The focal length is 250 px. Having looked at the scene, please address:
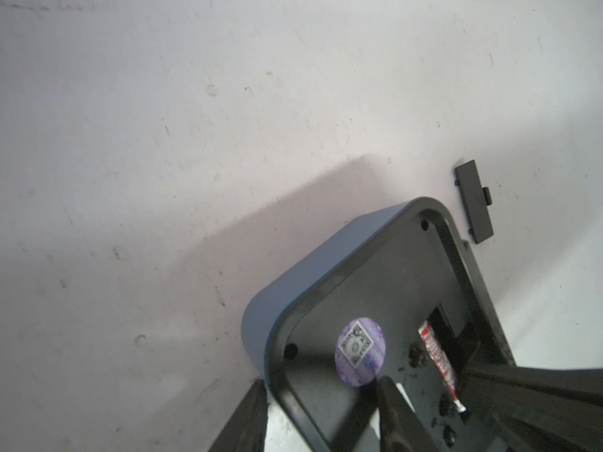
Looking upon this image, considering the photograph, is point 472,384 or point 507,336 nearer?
point 472,384

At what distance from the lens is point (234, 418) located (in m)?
0.068

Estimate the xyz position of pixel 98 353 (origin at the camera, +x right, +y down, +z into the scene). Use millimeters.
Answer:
(-70, 41, 85)

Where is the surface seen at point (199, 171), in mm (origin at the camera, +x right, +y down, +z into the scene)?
(-43, -21, 105)

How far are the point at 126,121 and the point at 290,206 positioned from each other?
7.3 centimetres

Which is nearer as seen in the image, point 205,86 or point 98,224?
point 98,224

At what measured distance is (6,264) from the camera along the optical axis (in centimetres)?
7.7

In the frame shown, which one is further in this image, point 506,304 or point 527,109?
point 527,109

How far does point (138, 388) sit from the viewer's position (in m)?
0.089

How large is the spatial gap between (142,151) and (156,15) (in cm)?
5.4

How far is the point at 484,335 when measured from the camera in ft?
0.423

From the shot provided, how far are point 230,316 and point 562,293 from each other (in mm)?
303

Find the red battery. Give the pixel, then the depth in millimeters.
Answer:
[439,359], 116 millimeters

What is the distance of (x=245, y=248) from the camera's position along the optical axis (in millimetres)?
111

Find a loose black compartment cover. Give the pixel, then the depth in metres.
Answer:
(473, 200), 0.179 metres

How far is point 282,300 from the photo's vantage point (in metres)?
0.092

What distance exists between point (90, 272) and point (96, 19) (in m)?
0.088

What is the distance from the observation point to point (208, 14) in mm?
113

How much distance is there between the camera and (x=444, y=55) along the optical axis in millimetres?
186
